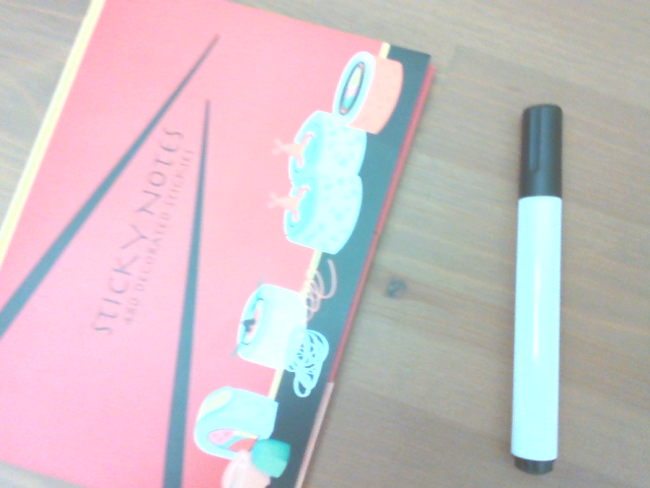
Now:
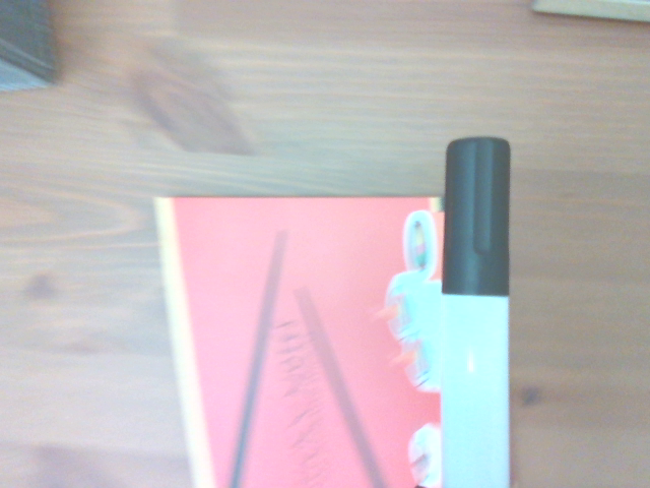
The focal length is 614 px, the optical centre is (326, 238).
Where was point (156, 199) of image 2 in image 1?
out of view
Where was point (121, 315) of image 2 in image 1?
[1, 83]
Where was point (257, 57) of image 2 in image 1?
out of view
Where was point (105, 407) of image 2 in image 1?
out of view
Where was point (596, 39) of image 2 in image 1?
out of view
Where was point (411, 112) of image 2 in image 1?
out of view
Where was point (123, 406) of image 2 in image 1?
out of view
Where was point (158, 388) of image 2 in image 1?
[18, 175]
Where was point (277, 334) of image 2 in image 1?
[165, 146]
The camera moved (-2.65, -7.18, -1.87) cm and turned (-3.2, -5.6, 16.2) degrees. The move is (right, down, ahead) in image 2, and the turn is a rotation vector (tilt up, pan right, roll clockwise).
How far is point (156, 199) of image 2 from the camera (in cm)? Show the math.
Same point in image 1: out of view, so can't triangulate
Depth ≈ 25.7 cm
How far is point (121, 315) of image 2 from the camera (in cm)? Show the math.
Same point in image 1: (1, 83)
Lens distortion: small
Without the rotation = (1, 83) rotated by (3.2, 5.6, -16.2) degrees = (37, 141)
Parallax in y = 141 − 315 = -174 px
Pixels from centre = 141 − 238 = -97 px
Depth = (focal length × move down − pixels from centre × move ahead) ÷ parallax = (614 × (-7.18) − (-97) × (-1.87)) ÷ (-174) = (-4408.52 − 181.39) ÷ (-174) = -4589.91 ÷ (-174) = 26.4 cm
